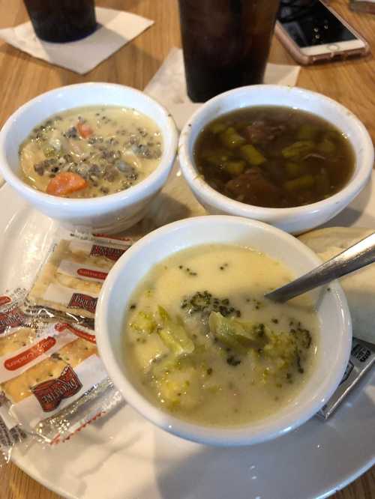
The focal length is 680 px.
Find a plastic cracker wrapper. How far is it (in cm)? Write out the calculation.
Pixel: (74, 278)
Endpoints: (38, 315), (112, 237)
Apparent span = √((112 - 38)² + (315 - 237)²) = 108 px
True span ≈ 5.5 cm
Depth = focal length · true span / apparent span = 680 · 5.5 / 108 = 34.6 cm
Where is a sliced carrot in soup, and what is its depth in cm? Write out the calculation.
Pixel: (66, 183)
Endpoints: (46, 188), (85, 180)
Apparent span = √((85 - 46)² + (188 - 180)²) = 40 px
True span ≈ 2.1 cm
Depth = focal length · true span / apparent span = 680 · 2.1 / 40 = 35.7 cm
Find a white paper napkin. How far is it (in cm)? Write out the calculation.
Pixel: (176, 84)
Endpoints: (145, 90), (298, 73)
Apparent span = √((298 - 145)² + (90 - 73)²) = 154 px
True span ≈ 11.1 cm
Depth = focal length · true span / apparent span = 680 · 11.1 / 154 = 49.0 cm
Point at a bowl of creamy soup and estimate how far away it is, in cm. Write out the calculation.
Pixel: (221, 330)
Endpoints: (104, 288), (340, 377)
Apparent span = √((340 - 104)² + (377 - 288)²) = 252 px
True span ≈ 11.0 cm
Depth = focal length · true span / apparent span = 680 · 11.0 / 252 = 29.7 cm
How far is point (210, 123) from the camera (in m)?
0.384
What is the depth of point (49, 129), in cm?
39.0
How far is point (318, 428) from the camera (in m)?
0.301
